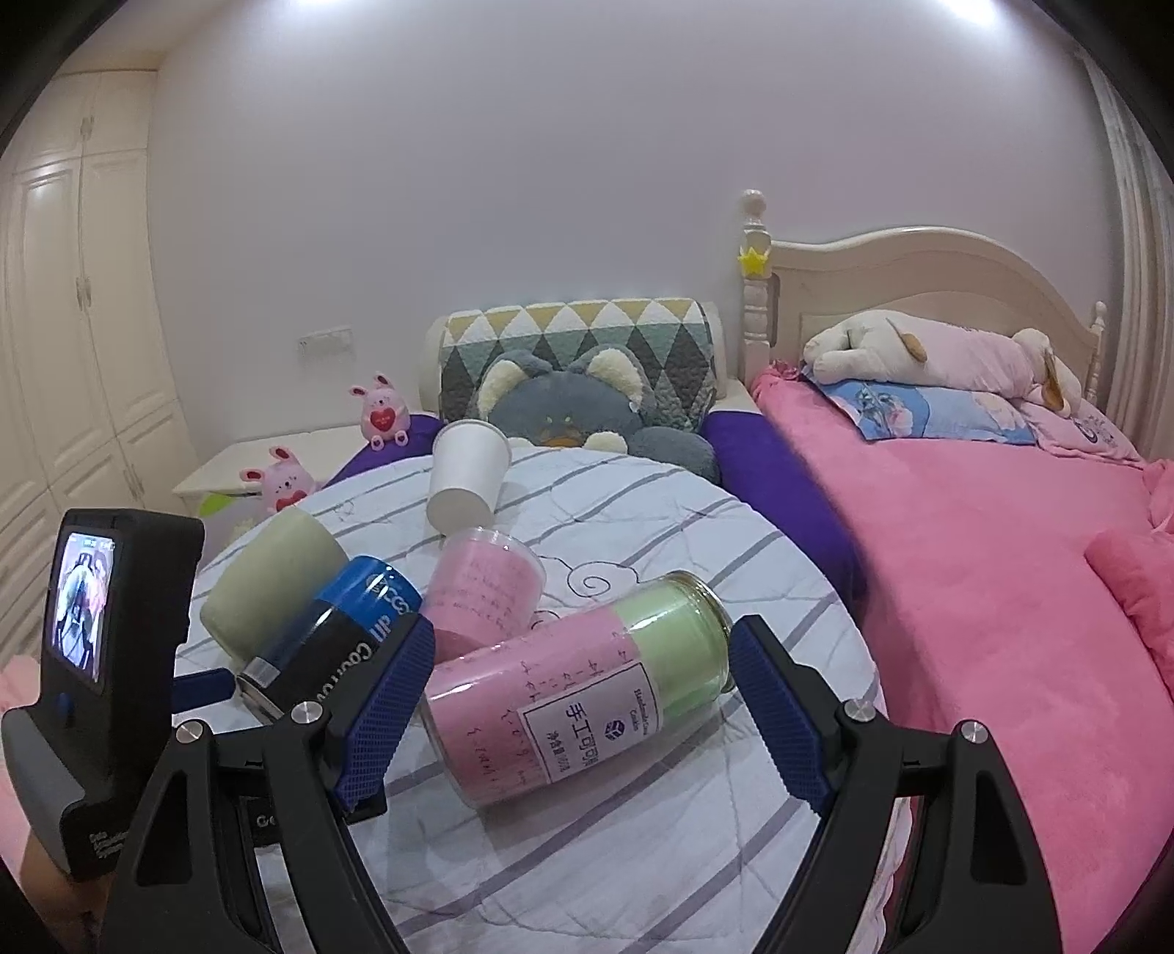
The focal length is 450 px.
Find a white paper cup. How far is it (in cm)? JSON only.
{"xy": [467, 478], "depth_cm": 33.4}
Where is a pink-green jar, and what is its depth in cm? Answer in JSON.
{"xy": [573, 690], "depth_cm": 15.6}
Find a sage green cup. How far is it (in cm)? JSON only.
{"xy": [272, 580], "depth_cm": 22.9}
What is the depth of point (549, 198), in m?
0.947
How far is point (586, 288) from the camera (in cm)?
107.2
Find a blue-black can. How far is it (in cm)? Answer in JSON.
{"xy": [331, 632], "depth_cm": 19.2}
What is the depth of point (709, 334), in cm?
96.9
